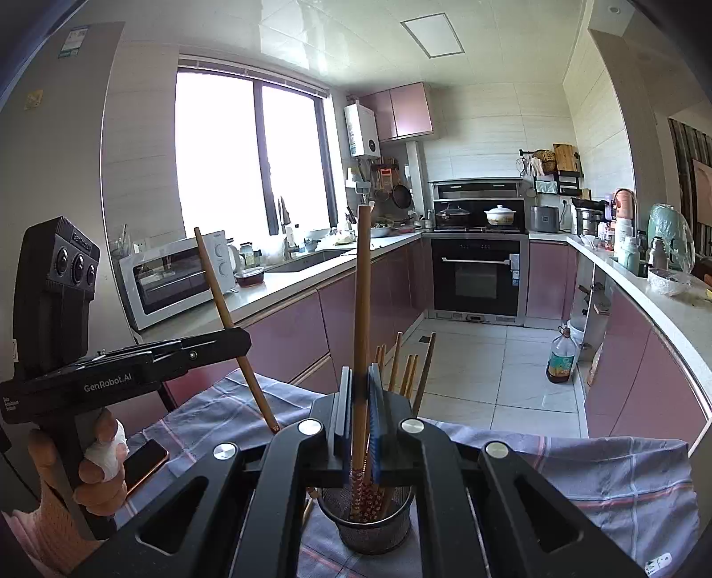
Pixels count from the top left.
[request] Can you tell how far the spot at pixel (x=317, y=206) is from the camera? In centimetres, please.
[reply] Estimated at 218.2 centimetres.
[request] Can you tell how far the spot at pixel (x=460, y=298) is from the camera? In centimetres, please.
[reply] Estimated at 224.0 centimetres.
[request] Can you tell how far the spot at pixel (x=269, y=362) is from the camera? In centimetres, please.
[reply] Estimated at 93.0 centimetres.
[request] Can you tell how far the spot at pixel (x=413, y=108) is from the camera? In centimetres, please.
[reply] Estimated at 202.3 centimetres.
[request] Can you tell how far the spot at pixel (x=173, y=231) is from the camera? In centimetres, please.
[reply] Estimated at 105.4 centimetres.
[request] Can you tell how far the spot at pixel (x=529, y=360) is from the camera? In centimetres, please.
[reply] Estimated at 158.3 centimetres.
